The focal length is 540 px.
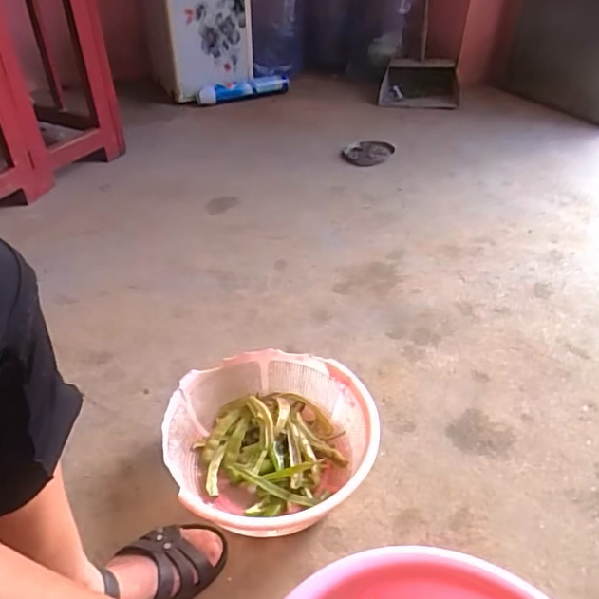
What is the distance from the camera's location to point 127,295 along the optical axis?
107.9 centimetres

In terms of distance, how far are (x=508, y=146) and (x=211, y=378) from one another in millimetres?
1281

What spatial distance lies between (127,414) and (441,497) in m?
0.49

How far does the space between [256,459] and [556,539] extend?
0.40 m

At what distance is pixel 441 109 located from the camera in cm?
185.3

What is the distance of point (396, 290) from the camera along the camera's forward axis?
1.10 metres

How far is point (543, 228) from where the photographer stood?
123.7 centimetres

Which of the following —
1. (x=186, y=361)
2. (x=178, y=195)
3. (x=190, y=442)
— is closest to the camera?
(x=190, y=442)

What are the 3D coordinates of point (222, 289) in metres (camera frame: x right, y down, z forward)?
(-0.158, -0.021, 1.106)

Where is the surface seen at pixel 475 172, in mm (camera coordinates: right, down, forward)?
(484, -350, 1488)

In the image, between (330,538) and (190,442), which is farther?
(190,442)

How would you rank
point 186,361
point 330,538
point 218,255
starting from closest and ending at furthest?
point 330,538 < point 186,361 < point 218,255

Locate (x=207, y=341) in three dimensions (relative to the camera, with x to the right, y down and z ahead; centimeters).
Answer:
(-16.8, 7.6, 98.0)

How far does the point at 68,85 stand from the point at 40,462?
4.390ft

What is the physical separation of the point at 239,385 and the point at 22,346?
45.7cm

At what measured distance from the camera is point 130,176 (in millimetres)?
1475

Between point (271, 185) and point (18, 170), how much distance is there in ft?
2.02

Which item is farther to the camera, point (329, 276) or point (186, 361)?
point (329, 276)

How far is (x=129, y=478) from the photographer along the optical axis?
767 millimetres

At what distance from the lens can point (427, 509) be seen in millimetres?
731

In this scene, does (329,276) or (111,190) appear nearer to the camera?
(329,276)

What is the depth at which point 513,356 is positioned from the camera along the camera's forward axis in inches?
37.34

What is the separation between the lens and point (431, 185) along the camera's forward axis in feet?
4.67
